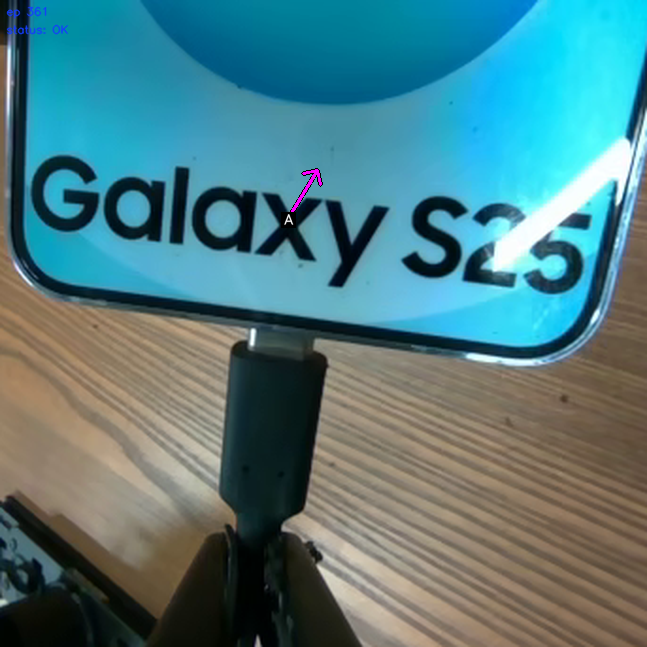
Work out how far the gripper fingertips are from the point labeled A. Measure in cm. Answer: 6 centimetres
